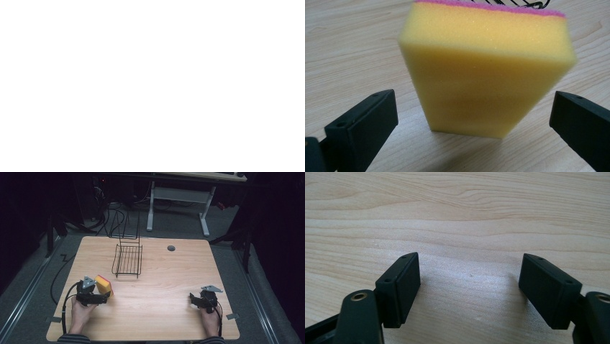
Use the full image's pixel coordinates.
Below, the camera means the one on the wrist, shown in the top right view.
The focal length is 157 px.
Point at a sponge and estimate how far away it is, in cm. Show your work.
Position in the image: (485, 67)
Opposite edges: (405, 61), (560, 78)
Span in the image = sqrt((560 - 405)**2 + (78 - 61)**2) = 156 px
Real span ~ 6.6 cm
Depth = focal length * real span / span in the image = 157 * 6.6 / 156 = 6.6 cm
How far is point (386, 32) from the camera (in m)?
0.221
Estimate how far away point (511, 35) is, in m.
0.062
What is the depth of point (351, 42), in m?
0.208
